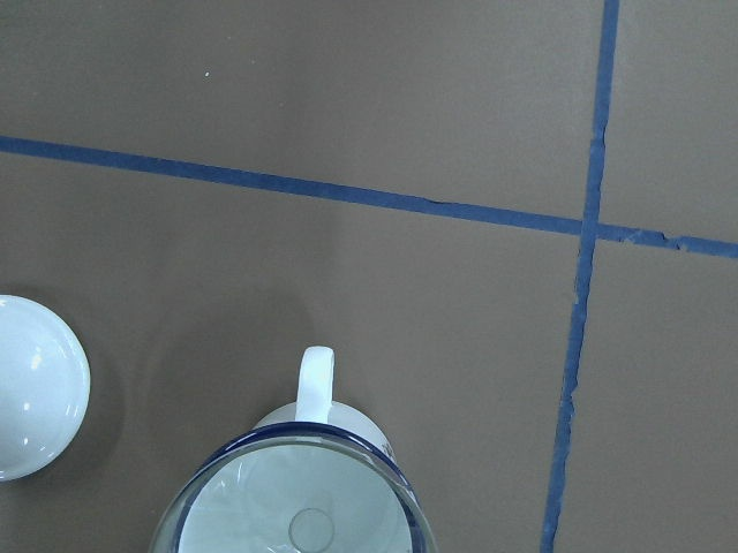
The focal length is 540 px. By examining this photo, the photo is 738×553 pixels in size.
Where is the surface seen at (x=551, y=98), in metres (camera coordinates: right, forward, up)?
(0.115, 0.338, 0.114)

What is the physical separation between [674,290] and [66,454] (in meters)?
0.39

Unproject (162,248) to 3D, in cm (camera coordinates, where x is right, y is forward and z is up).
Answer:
(-12.7, 32.8, 1.9)

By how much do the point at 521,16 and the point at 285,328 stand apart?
0.25 meters

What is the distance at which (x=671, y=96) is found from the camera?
0.34 metres

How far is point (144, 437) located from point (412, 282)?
0.19 metres

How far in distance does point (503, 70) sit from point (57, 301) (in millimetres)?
311

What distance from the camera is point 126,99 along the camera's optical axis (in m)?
0.33

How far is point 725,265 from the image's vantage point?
1.095 feet

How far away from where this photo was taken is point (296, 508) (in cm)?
23.1

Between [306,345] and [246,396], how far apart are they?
0.05 m

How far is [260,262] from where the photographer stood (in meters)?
0.33

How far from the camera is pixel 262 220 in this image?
0.33m

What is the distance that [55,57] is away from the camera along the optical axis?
334 mm

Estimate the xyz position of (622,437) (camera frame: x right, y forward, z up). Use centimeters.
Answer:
(15.5, 32.7, -9.7)

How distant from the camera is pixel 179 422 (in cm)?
32.3

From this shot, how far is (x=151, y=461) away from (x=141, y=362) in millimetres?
60

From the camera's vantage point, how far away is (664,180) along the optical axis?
336mm
